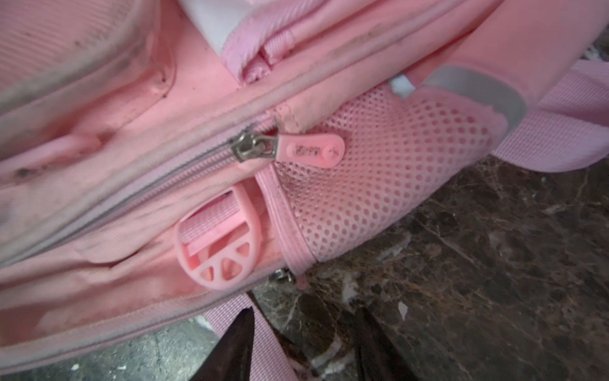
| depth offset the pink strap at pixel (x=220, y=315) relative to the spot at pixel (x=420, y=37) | 38 mm |
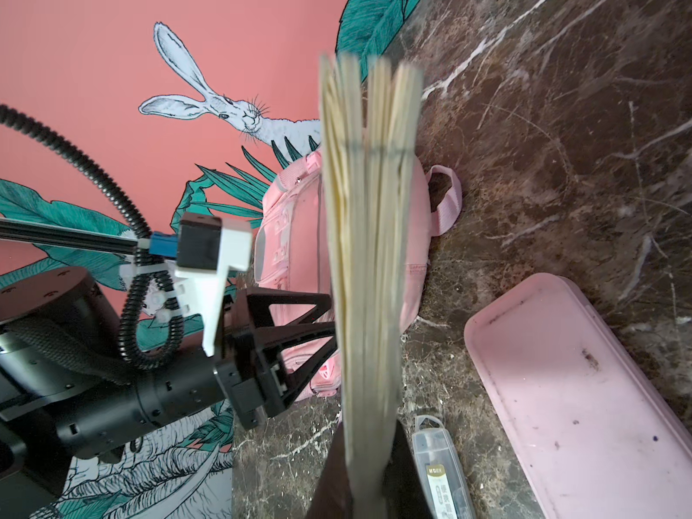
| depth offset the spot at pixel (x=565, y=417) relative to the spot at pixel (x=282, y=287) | -324 mm |
